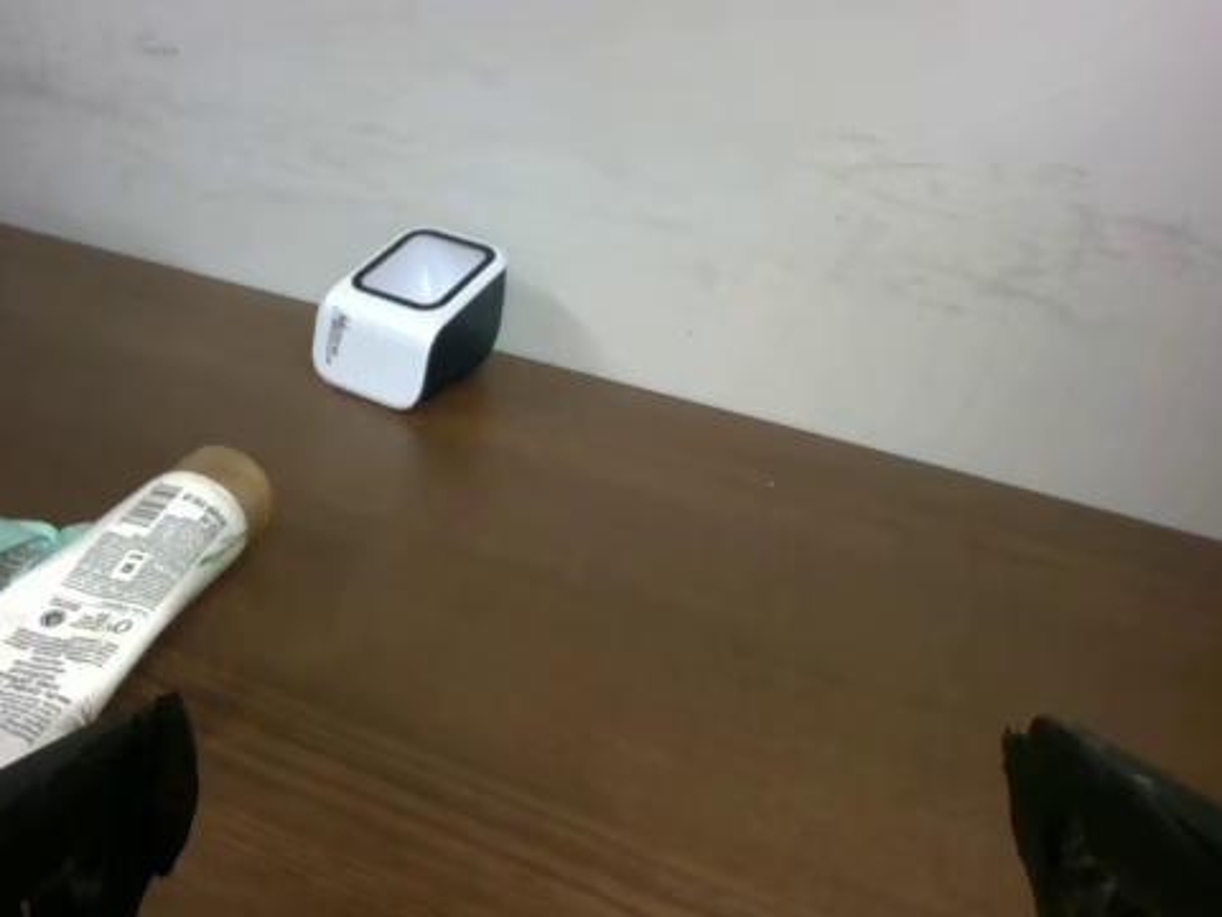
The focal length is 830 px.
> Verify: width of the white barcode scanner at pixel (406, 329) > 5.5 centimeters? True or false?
True
